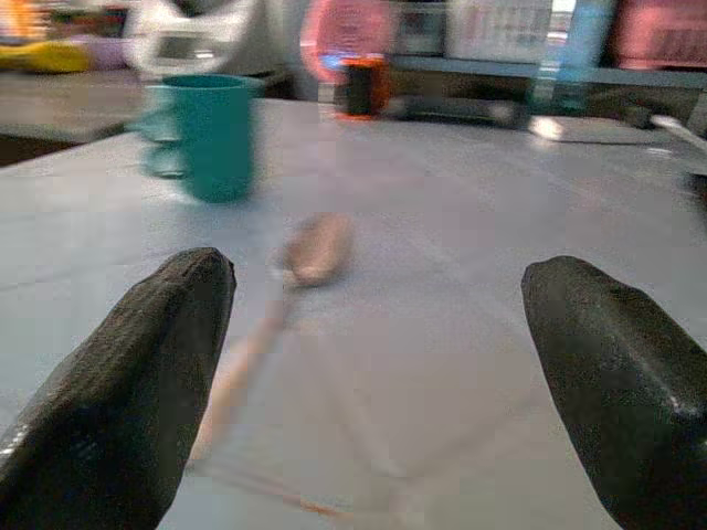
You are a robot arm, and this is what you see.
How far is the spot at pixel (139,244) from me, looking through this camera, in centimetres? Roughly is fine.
Approx. 30 centimetres
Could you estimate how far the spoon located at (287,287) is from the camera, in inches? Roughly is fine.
Approx. 10 inches
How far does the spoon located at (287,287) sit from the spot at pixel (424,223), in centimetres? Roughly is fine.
Approx. 13 centimetres
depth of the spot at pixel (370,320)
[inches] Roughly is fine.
Approx. 9 inches
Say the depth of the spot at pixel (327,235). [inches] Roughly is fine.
Approx. 11 inches
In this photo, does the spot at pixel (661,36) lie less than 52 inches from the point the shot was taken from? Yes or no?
Yes
